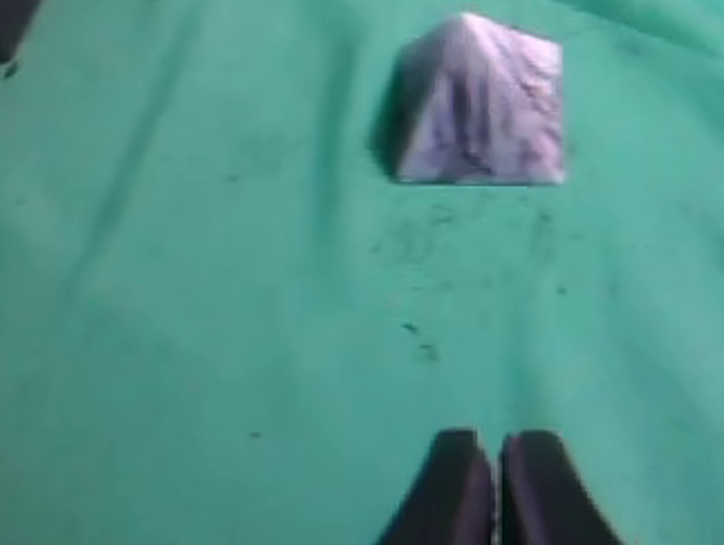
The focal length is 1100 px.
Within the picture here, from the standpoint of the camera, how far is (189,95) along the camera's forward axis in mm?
414

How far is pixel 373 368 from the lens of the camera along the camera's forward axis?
0.356 metres

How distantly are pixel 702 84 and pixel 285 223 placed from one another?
0.156m

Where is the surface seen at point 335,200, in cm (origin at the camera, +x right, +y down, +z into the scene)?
(-0.9, -2.5, 38.5)

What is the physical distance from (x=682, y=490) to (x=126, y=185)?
0.216m

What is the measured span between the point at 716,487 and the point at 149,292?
193 mm

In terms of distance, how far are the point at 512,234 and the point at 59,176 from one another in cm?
16.4

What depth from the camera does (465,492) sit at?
0.100 meters

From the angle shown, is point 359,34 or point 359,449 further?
point 359,34

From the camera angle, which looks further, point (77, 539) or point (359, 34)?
point (359, 34)

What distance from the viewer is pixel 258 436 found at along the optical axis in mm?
354

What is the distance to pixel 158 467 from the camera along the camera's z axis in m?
0.355

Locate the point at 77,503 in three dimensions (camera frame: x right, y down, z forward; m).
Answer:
(-0.085, 0.069, 0.355)

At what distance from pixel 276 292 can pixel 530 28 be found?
13.7 centimetres

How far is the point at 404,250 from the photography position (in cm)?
37.2

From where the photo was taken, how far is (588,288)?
1.166ft

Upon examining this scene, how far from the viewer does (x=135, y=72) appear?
423 millimetres

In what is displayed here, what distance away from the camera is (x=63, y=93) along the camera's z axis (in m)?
0.424

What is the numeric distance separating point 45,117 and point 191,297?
97mm

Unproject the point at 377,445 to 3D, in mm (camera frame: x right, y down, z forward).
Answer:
(5, 53, 345)
